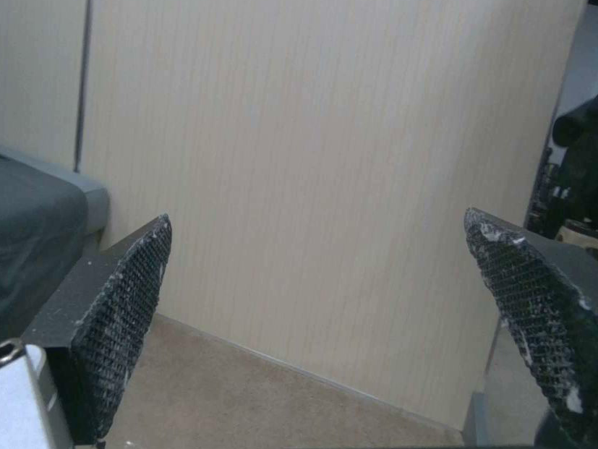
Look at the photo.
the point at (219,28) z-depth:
0.976 metres
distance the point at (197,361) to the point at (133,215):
0.408 metres
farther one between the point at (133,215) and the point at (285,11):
the point at (133,215)
